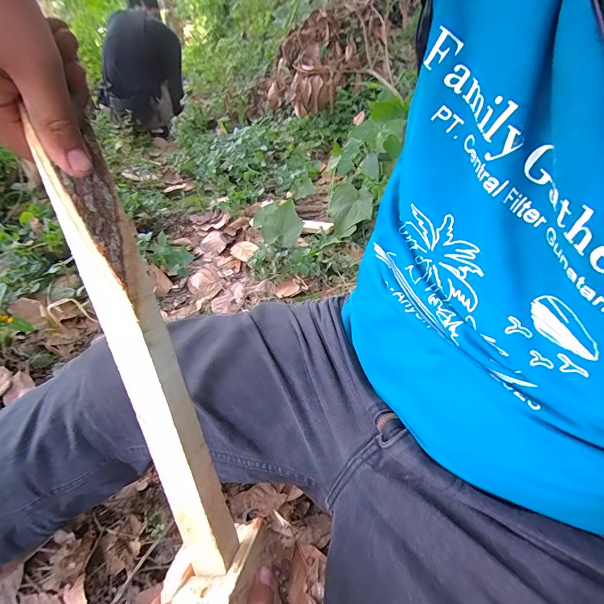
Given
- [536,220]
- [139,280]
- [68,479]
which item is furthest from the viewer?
[68,479]

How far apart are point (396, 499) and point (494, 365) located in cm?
14.7

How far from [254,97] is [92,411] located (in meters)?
2.601

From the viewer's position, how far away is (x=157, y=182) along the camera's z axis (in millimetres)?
1419

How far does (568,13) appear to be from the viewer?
14.2 centimetres

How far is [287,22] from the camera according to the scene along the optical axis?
2040 mm

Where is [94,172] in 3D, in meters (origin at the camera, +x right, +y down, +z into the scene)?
(-0.139, -0.087, 0.229)

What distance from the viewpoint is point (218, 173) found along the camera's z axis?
1419 mm

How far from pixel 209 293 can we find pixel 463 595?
77.6 cm

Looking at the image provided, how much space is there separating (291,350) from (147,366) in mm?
190

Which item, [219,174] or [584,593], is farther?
[219,174]

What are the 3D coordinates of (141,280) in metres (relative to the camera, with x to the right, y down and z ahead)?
(-0.117, -0.015, 0.248)

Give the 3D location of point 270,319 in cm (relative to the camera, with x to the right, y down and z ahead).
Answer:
(-4.0, 2.2, 43.0)

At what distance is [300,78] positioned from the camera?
1.556 m

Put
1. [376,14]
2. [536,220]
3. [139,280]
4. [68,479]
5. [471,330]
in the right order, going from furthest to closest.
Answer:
[376,14] → [68,479] → [139,280] → [471,330] → [536,220]

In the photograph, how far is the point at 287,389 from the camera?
0.378 metres

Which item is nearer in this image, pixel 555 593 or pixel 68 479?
pixel 555 593

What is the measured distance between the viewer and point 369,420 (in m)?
0.320

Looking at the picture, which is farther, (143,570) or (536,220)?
(143,570)

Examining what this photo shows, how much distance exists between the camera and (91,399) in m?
0.384

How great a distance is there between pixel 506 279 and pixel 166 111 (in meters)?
2.401

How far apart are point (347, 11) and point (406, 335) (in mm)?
2187

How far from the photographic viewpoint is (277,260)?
0.967m
